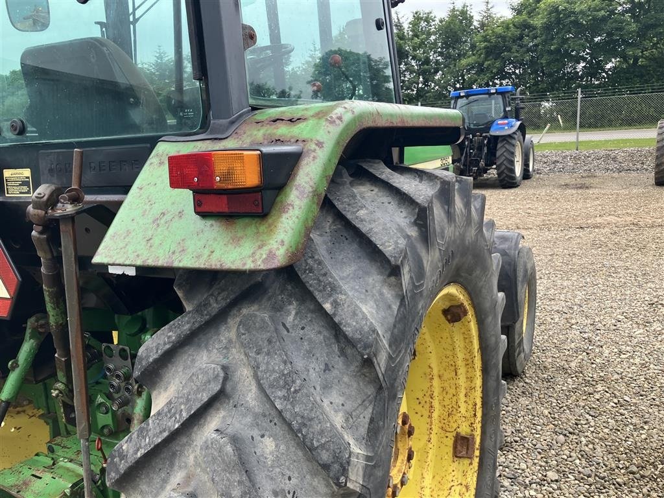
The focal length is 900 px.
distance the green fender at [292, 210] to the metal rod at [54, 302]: 71cm.
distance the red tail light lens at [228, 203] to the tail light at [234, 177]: 7cm.
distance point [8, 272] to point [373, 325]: 100cm.
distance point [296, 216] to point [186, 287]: 29cm.
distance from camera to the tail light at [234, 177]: 172cm.
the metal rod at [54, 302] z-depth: 211cm.
